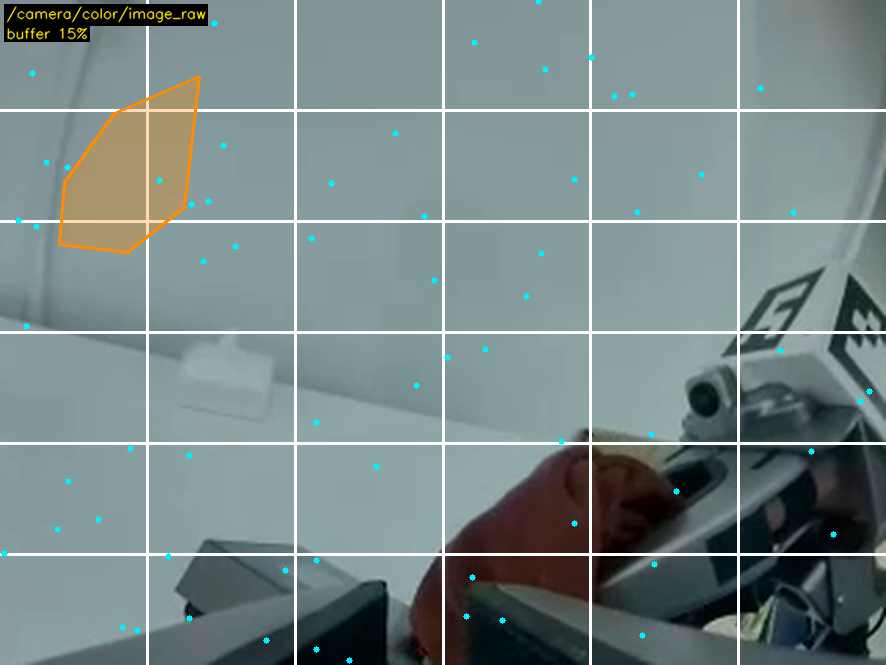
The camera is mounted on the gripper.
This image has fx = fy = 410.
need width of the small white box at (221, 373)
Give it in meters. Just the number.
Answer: 0.10
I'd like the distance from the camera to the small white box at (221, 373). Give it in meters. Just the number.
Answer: 0.42
